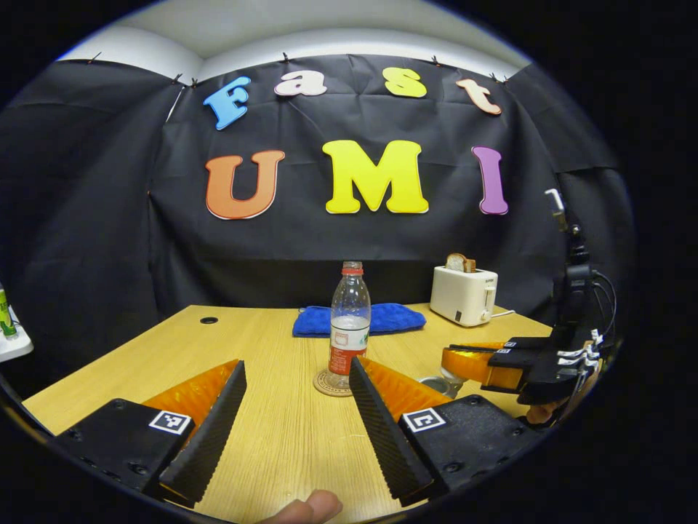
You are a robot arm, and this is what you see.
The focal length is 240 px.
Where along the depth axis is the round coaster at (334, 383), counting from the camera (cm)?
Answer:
30.2 centimeters
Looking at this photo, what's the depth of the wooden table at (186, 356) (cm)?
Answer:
32.1 centimeters
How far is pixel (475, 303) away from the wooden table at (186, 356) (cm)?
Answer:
65.7 centimeters
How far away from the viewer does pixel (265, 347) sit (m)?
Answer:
0.419 meters
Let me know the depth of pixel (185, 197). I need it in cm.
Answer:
62.2 centimeters
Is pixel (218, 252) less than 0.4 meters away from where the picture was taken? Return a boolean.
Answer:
False
